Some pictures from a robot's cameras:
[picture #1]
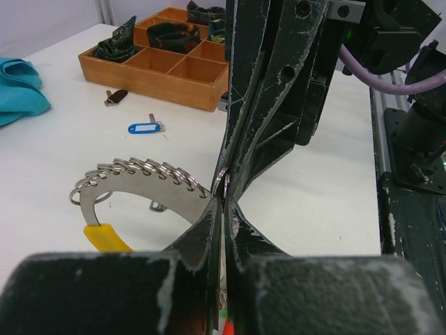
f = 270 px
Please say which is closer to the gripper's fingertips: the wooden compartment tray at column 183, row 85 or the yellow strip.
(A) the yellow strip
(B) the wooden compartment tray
A
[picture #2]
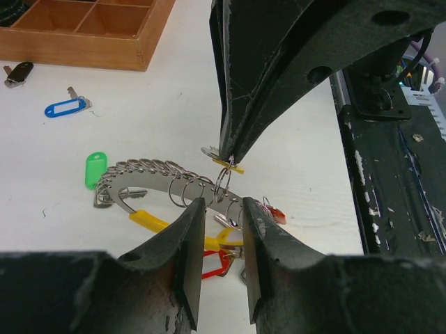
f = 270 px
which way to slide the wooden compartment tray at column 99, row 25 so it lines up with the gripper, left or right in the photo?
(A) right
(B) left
A
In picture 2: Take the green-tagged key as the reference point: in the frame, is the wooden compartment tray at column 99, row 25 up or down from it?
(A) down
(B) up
B
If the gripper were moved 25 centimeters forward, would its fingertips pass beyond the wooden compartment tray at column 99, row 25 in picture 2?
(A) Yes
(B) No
B
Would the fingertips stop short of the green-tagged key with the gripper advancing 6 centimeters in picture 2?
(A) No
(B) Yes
B
